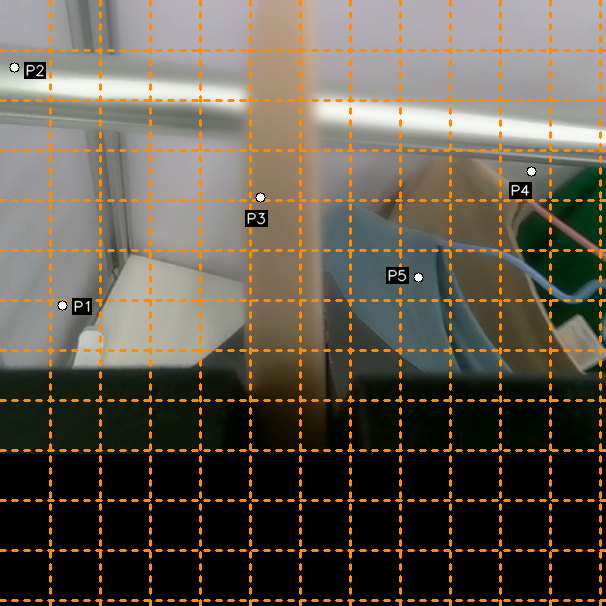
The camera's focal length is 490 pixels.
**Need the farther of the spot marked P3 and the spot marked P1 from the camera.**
the spot marked P1

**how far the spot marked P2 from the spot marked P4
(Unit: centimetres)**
49.4cm

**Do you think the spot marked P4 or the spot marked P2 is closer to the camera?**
the spot marked P2

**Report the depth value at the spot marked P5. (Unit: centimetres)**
32.3cm

